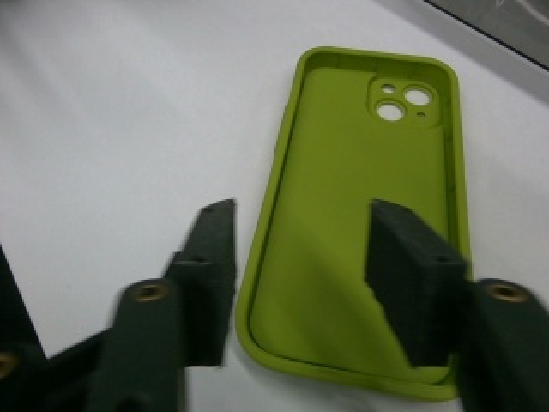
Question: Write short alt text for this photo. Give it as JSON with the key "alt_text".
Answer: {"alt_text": "A green phone case lying between the dark fingers of a gripper"}

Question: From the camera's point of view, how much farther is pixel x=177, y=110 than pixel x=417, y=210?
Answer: 3.5 cm

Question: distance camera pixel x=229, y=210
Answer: 9.8 cm

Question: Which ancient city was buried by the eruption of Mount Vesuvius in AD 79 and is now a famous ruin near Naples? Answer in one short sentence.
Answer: The city was Pompeii.

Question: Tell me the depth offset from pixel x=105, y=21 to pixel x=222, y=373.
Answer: -10.6 cm

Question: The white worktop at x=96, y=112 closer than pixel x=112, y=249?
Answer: no

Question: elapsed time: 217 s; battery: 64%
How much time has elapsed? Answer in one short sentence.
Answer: The elapsed time is 217 s.

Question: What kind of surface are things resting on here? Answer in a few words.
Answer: A plain white surface

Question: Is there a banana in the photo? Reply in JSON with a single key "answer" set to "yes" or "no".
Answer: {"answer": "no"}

